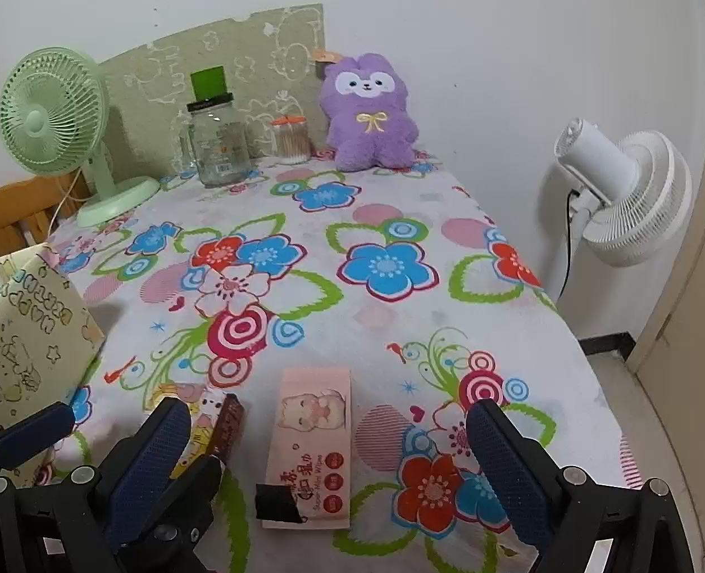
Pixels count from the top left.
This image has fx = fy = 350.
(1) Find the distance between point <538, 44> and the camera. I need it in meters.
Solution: 0.478
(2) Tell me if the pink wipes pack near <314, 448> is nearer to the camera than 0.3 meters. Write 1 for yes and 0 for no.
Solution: 1
